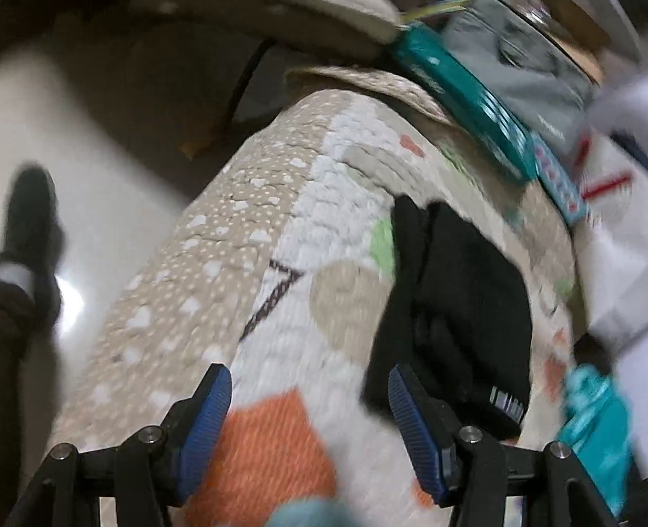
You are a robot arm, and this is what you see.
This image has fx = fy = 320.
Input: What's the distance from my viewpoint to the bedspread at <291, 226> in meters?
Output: 0.239m
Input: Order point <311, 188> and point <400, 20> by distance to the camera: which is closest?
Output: point <311, 188>
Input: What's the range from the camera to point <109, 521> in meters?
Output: 0.100m
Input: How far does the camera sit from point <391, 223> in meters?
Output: 0.295m
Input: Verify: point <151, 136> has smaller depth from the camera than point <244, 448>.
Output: no
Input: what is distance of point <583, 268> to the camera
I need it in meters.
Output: 0.554m
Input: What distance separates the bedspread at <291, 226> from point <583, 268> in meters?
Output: 0.683m
